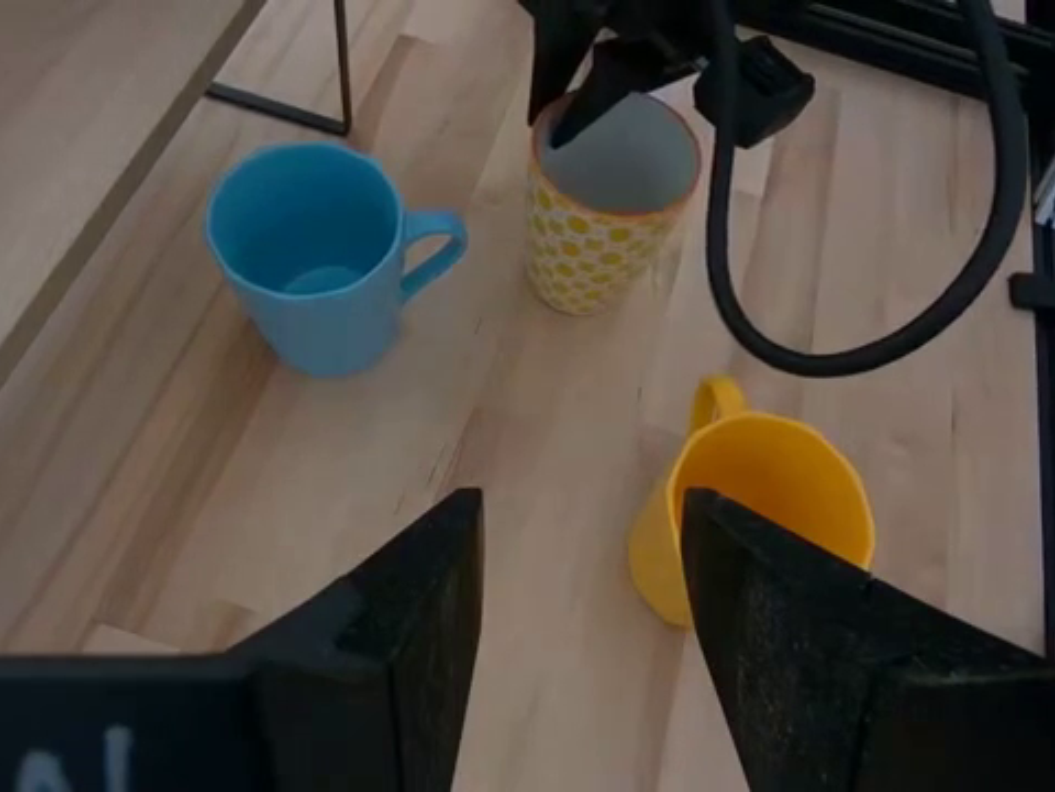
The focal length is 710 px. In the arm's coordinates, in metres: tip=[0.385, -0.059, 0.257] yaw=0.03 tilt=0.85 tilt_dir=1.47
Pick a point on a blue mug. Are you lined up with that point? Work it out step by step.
Blue mug: pixel (311, 223)
Going straight down, the gripper lands at: (472, 702)
Offset right in the picture ≈ -0.096 m
Offset up in the picture ≈ 0.224 m
Picture right, in the arm's axes = (cos(yaw), sin(yaw)) = (cos(0.03), sin(0.03)) = (1.000, 0.030)
Picture up, in the arm's axes = (-sin(yaw), cos(yaw)) = (-0.030, 1.000)
Move = offset right · picture right + offset up · picture up = -0.096 · (1.000, 0.030) + 0.224 · (-0.030, 1.000) = (-0.103, 0.221) m
New position = tip + move = (0.385, -0.059) + (-0.103, 0.221) = (0.282, 0.162) m
Distance to move = √((-0.103)² + 0.221²) = 0.244 m
Lined up (within 0.02 m)? 0.244 ≥ 0.02, so no
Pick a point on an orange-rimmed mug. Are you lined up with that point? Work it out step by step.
Orange-rimmed mug: pixel (614, 183)
Going straight down, the gripper lands at: (472, 702)
Offset right in the picture ≈ 0.058 m
Offset up in the picture ≈ 0.238 m
Picture right, in the arm's axes = (cos(yaw), sin(yaw)) = (cos(0.03), sin(0.03)) = (1.000, 0.030)
Picture up, in the arm's axes = (-sin(yaw), cos(yaw)) = (-0.030, 1.000)
Move = offset right · picture right + offset up · picture up = 0.058 · (1.000, 0.030) + 0.238 · (-0.030, 1.000) = (0.051, 0.240) m
New position = tip + move = (0.385, -0.059) + (0.051, 0.240) = (0.436, 0.181) m
Distance to move = √(0.051² + 0.240²) = 0.245 m
Lined up (within 0.02 m)? 0.245 ≥ 0.02, so no
